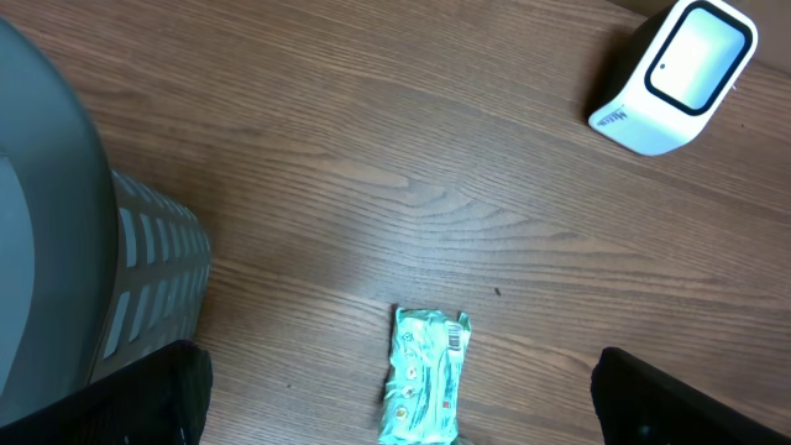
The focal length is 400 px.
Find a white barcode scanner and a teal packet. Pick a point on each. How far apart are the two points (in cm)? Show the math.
White barcode scanner: at (690, 48), depth ≈ 35.7 cm
Teal packet: at (429, 335), depth ≈ 37.1 cm
Difference in the image plane ≈ 35.0 cm
Depth difference = 37.1 − 35.7 = 1.4 cm
Straight-line distance = √(difference in the image plane² + depth difference²) = √(35.0² + 1.4²) = 35.0 cm
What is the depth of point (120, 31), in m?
0.36
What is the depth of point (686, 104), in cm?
36.7
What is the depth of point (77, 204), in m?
0.11
